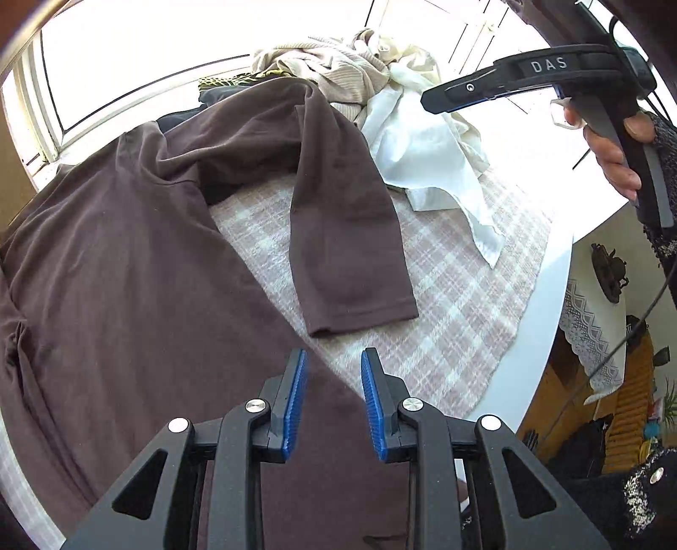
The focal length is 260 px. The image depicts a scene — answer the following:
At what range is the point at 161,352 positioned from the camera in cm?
16.8

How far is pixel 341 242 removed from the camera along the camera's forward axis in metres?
0.225

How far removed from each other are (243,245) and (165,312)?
0.299ft

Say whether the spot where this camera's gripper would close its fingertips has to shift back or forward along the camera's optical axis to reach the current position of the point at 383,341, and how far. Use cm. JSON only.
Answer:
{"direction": "forward", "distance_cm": 8.0}

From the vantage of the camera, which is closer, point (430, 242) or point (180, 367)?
point (180, 367)

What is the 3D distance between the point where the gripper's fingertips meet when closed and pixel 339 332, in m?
0.073

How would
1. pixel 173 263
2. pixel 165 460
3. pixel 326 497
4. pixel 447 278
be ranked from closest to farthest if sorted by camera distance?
pixel 165 460 → pixel 326 497 → pixel 173 263 → pixel 447 278

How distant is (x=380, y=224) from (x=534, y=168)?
0.599 m

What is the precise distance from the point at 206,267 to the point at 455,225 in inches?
11.03

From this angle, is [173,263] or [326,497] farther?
[173,263]

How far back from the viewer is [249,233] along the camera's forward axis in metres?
0.228

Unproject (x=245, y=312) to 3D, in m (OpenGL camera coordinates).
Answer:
(-0.070, -0.020, -0.196)

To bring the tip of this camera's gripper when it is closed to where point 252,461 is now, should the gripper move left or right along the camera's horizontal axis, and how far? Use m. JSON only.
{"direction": "left", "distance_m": 0.022}

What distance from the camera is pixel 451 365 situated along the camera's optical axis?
0.213 m

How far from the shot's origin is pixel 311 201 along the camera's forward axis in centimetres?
23.3

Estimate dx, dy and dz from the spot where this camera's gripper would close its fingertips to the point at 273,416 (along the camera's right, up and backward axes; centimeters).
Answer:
(-1.9, -0.7, 5.5)

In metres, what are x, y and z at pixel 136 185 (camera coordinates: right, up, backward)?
(-0.222, 0.113, -0.212)

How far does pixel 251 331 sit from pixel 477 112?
82.1 cm

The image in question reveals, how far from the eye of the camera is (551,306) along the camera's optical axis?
0.276 m

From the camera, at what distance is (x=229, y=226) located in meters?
0.227

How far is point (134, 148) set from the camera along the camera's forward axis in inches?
8.63

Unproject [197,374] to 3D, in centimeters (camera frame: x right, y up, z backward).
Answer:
(-10.3, -6.6, -16.9)

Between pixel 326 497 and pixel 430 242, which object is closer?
pixel 326 497

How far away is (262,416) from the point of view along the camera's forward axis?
0.242 ft

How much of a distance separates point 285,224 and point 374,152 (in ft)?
0.473

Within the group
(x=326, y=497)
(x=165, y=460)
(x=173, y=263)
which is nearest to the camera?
(x=165, y=460)

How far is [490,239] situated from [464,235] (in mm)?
36
